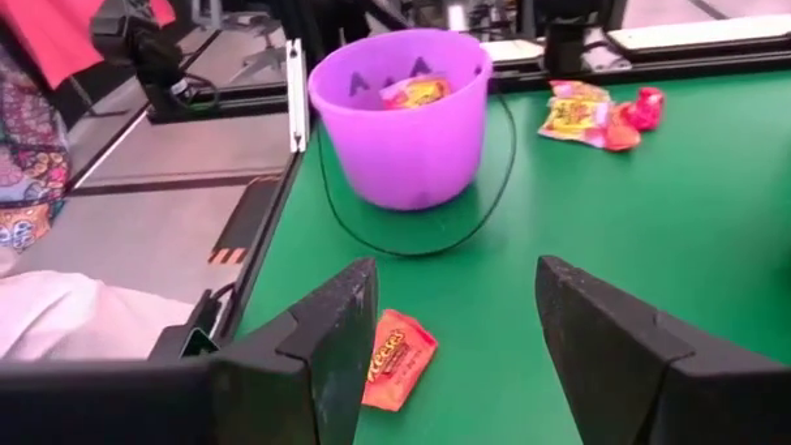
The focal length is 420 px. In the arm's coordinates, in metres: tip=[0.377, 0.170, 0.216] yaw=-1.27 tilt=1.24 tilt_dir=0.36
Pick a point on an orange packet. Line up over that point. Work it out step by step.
Orange packet: pixel (404, 342)
Where the gripper would land: below the picture
Gap right in the picture: about -0.048 m
Gap up in the picture: about 0.110 m
Picture right, in the arm's axes = (cos(yaw), sin(yaw)) = (cos(-1.27), sin(-1.27)) = (0.296, -0.955)
Picture up, in the arm's axes = (-sin(yaw), cos(yaw)) = (0.955, 0.296)
Move = gap right * picture right + gap up * picture up = -0.048 * (0.296, -0.955) + 0.110 * (0.955, 0.296) = (0.091, 0.078) m
Target = tip + move = (0.377, 0.170) + (0.091, 0.078) = (0.468, 0.248) m
Distance to move = sqrt(0.091^2 + 0.078^2) = 0.120 m
Already lined up (within 0.02 m)? 0.120 >= 0.02, so no
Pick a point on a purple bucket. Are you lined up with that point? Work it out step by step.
Purple bucket: pixel (409, 149)
Where the gripper would land: below the picture
Gap right in the picture: about -0.033 m
Gap up in the picture: about 0.242 m
Picture right, in the arm's axes = (cos(yaw), sin(yaw)) = (cos(-1.27), sin(-1.27)) = (0.296, -0.955)
Picture up, in the arm's axes = (-sin(yaw), cos(yaw)) = (0.955, 0.296)
Move = gap right * picture right + gap up * picture up = -0.033 * (0.296, -0.955) + 0.242 * (0.955, 0.296) = (0.221, 0.103) m
Target = tip + move = (0.377, 0.170) + (0.221, 0.103) = (0.598, 0.273) m
Distance to move = sqrt(0.221^2 + 0.103^2) = 0.244 m
Lined up (within 0.02 m)? 0.244 >= 0.02, so no
